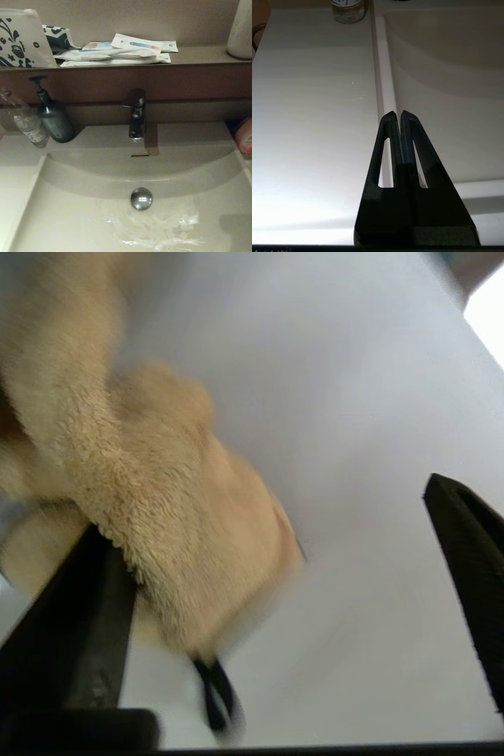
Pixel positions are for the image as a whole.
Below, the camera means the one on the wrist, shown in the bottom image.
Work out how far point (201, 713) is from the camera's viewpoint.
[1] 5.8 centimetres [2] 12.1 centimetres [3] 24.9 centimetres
[3] 24.9 centimetres

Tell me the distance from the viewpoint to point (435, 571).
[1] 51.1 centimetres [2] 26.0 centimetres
[2] 26.0 centimetres

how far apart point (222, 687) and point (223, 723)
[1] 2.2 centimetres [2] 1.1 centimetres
[1] 2.2 centimetres

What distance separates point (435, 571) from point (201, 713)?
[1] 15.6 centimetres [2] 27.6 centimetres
[1] 15.6 centimetres

